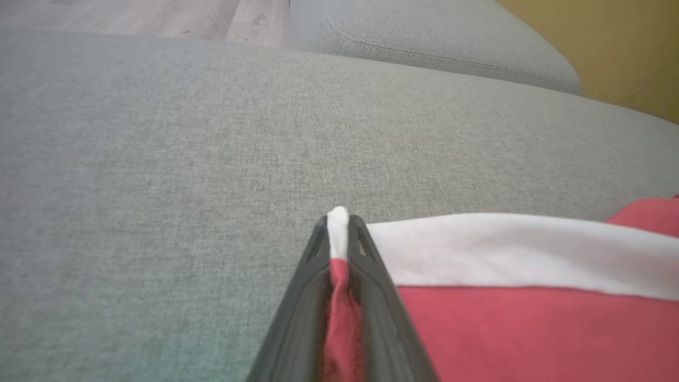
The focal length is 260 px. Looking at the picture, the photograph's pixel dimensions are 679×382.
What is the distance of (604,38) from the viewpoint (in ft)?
1.647

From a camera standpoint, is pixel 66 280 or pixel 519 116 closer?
pixel 66 280

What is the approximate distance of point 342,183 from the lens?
0.124m

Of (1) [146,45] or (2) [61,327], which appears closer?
(2) [61,327]

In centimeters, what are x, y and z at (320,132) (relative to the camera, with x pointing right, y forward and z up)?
(-1.1, 14.5, 3.9)

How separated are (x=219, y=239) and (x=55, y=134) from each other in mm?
100

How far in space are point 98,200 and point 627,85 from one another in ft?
2.631

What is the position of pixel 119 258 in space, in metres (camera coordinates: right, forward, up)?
(-0.075, 0.086, -0.019)

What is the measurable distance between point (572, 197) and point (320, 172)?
0.496ft

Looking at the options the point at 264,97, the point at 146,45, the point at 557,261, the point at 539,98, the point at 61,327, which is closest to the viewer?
the point at 61,327

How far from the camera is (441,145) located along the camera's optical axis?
0.515 feet

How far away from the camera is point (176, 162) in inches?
4.52

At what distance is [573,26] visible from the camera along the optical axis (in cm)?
56.1

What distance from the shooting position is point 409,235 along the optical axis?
0.104 meters

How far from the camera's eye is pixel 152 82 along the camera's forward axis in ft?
0.500

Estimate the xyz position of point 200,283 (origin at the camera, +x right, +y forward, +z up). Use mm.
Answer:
(-47, 86, -27)

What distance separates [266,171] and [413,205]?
71 millimetres

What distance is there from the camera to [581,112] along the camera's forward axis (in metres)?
0.251

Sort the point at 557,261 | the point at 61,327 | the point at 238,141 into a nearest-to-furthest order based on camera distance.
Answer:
the point at 61,327 → the point at 557,261 → the point at 238,141

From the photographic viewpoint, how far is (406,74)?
0.231 metres

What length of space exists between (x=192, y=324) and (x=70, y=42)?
0.760ft

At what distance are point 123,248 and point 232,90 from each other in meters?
0.111
